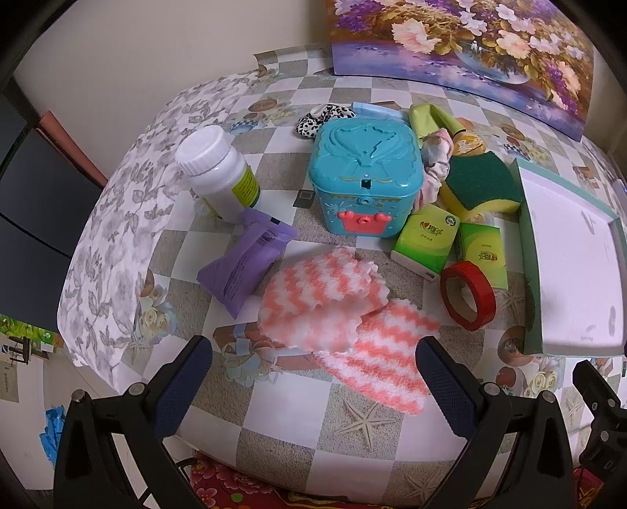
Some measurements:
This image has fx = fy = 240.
Operator: How far does the point at column 260, row 246 sit from the point at column 235, row 236, in centimetres? Leave out the unit.
Robot: 6.0
Operator: Depth reading at the point at column 316, row 93, in centimetres? Leave out the unit.
Robot: 33.5
Operator: Which is farther away in this picture, the point at column 235, row 236 or the point at column 448, row 430?
Robot: point at column 235, row 236
Operator: Tell me the distance from the viewpoint to the point at column 285, row 464. Answer in centimetres. Leave out the unit.
Robot: 15.8
Operator: How far is the point at column 285, row 464 to the point at column 448, row 430, in centimetres? Leave out the unit.
Robot: 14.6
Operator: Not the pixel distance, the real one: how far is the point at column 271, row 221 from the point at column 316, row 93, in centimetres? Leave out the unit.
Robot: 28.4
